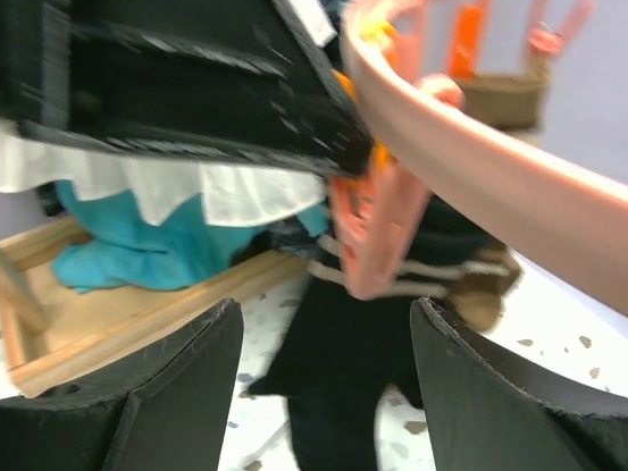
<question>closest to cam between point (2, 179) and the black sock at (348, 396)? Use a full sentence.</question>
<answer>Of point (2, 179) and the black sock at (348, 396), nearest the camera position is the black sock at (348, 396).</answer>
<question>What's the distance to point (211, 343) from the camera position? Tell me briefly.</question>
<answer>The z-distance from the camera to point (211, 343) is 11.1 cm.</answer>
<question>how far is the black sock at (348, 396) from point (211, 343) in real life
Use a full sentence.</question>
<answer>Measured point to point, point (211, 343) and the black sock at (348, 396) are 19.1 cm apart.</answer>
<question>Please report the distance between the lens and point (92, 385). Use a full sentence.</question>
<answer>The estimated depth of point (92, 385) from the camera is 7.7 cm.</answer>
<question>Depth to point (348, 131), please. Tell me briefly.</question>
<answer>The range from the camera to point (348, 131) is 12.2 cm.</answer>
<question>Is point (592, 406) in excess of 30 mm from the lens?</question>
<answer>yes</answer>
